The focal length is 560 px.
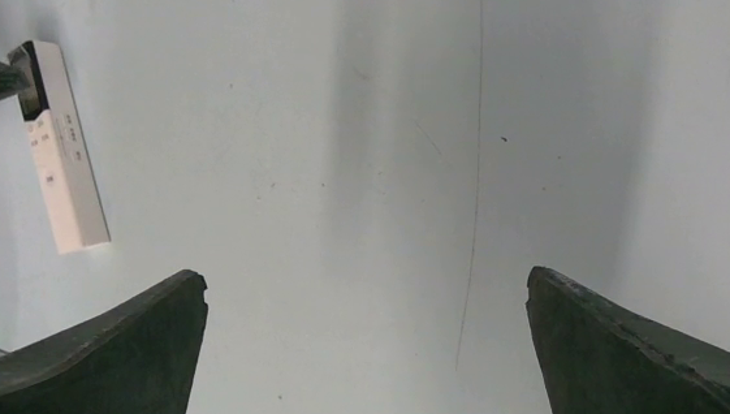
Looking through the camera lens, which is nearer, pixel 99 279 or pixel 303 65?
pixel 303 65

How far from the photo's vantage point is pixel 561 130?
0.845ft

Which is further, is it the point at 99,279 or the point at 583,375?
the point at 99,279

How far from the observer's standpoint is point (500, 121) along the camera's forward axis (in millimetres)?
270

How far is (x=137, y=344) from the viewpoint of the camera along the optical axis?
10.5cm

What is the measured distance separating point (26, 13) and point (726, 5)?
1.503 ft

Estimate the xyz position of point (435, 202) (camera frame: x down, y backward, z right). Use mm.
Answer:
(-2, -290, 36)

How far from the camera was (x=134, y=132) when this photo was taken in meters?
0.387

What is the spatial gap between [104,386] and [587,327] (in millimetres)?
88

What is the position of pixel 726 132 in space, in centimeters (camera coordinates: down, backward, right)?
(-3.1, -22.7, 14.8)

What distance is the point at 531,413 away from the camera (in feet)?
0.909

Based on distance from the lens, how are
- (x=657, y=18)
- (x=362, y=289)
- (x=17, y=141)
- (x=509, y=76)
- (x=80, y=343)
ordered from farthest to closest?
(x=17, y=141), (x=362, y=289), (x=509, y=76), (x=657, y=18), (x=80, y=343)

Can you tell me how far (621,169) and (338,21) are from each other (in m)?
0.164

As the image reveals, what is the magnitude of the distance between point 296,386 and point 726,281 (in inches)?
9.39

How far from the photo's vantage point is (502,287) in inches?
10.94

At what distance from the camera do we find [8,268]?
474mm

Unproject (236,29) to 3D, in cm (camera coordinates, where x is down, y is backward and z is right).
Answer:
(-10.7, -33.8, -7.7)

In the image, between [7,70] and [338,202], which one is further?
[7,70]

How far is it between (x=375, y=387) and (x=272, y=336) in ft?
0.243

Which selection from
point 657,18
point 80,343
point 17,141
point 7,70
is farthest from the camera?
point 17,141

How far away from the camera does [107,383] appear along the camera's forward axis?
0.306 ft

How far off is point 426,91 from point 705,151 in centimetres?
12.9

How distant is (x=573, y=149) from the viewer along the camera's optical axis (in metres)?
0.256
